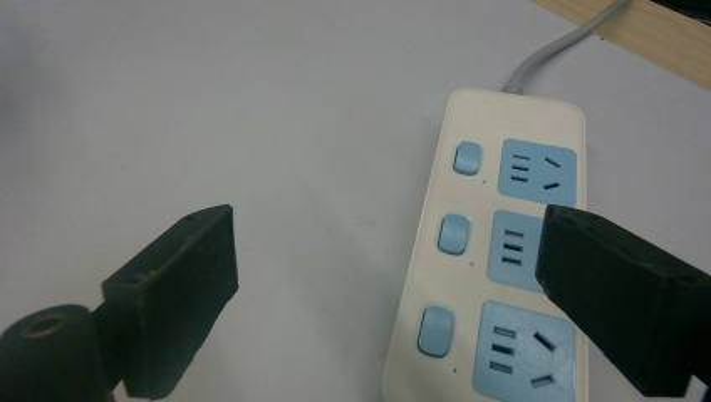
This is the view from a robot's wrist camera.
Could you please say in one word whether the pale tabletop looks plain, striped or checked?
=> Plain
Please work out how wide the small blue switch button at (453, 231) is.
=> Approx. 1.1 cm
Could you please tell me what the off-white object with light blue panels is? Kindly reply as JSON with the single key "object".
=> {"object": "power strip"}
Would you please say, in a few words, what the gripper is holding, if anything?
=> Nothing is being held
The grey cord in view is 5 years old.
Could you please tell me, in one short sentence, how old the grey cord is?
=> The grey cord is 5 years old.
